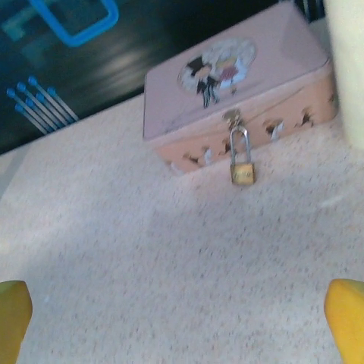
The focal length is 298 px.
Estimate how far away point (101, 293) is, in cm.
40.4
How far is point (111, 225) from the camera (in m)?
0.465
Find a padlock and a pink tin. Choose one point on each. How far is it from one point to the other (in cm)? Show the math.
Padlock: at (242, 170), depth ≈ 37.9 cm
Pink tin: at (232, 98), depth ≈ 36.2 cm
Gap across the image ≈ 8.9 cm
Depth gap = 37.9 - 36.2 = 1.7 cm
Straight-line distance = sqrt(gap across the image^2 + depth gap^2) = sqrt(8.9^2 + 1.7^2) = 9.1 cm
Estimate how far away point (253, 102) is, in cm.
35.0
